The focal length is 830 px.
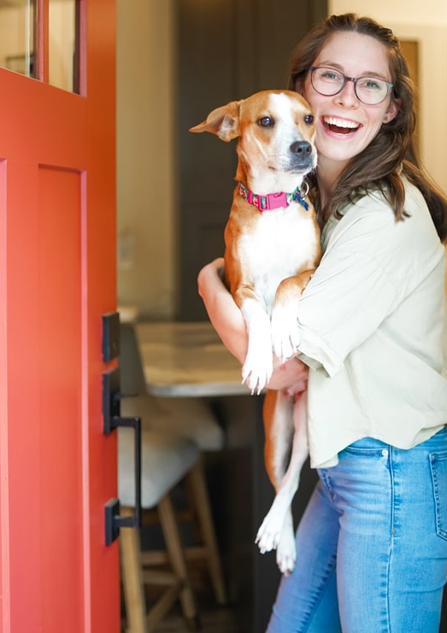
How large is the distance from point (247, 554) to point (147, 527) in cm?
99

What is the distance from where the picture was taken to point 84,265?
1.48 m

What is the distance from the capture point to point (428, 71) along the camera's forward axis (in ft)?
12.4

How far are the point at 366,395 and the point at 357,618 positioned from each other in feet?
1.09

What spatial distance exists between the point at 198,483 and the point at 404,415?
1.73 metres

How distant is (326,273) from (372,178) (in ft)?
0.65

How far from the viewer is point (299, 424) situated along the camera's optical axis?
1.47 metres

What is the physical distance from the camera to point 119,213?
358cm

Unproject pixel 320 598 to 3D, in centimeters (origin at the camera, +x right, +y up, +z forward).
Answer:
(17, -48, 147)

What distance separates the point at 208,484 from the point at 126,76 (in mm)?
1762

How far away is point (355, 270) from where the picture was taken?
120cm

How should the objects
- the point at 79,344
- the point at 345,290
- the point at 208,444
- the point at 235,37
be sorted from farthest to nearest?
the point at 235,37 > the point at 208,444 > the point at 79,344 > the point at 345,290

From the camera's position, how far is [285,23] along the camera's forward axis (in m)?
3.39

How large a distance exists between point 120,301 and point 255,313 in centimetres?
247

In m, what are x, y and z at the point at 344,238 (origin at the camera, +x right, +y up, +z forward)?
(0.18, 0.11, 1.23)

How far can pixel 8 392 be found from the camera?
1238 millimetres

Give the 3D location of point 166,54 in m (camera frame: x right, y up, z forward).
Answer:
(-0.25, 1.16, 3.61)

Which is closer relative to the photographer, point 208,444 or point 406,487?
point 406,487

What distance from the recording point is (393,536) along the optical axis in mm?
1280

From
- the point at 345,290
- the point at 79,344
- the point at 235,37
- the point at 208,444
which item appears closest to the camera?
the point at 345,290

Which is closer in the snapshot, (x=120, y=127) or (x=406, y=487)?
(x=406, y=487)

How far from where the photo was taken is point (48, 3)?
1.32 m

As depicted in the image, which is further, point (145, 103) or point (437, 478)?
point (145, 103)
